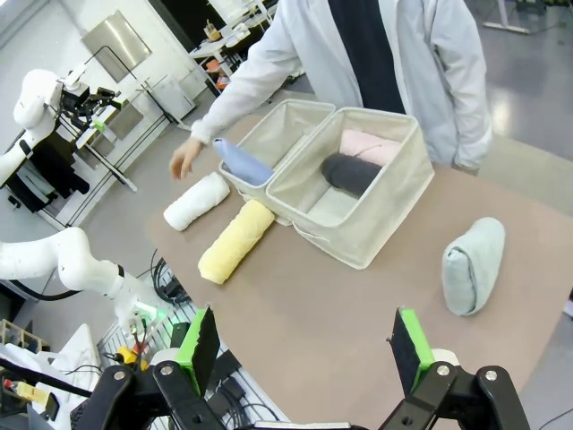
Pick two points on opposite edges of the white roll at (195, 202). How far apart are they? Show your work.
Actual span ≈ 8.6 cm
Opposite edges: (187, 190), (204, 213)
Apparent span = √((204 − 187)² + (213 − 190)²) = 29 px
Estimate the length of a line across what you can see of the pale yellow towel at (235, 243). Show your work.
Actual span ≈ 7.8 cm
Opposite edges: (222, 232), (247, 253)
Apparent span = √((247 − 222)² + (253 − 232)²) = 33 px
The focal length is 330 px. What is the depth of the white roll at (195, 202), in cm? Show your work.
Depth = focal length × actual span ÷ apparent span = 330 × 8.6 ÷ 29 = 97.9 cm
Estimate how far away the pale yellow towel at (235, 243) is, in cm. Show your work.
Depth = focal length × actual span ÷ apparent span = 330 × 7.8 ÷ 33 = 78.0 cm
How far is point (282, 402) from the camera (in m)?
0.529
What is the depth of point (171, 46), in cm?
372.1
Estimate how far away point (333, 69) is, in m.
0.723
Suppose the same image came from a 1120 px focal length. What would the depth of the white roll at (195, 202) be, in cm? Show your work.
Depth = focal length × actual span ÷ apparent span = 1120 × 8.6 ÷ 29 = 332.1 cm
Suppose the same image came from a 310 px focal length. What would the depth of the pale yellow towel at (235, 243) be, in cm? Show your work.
Depth = focal length × actual span ÷ apparent span = 310 × 7.8 ÷ 33 = 73.3 cm
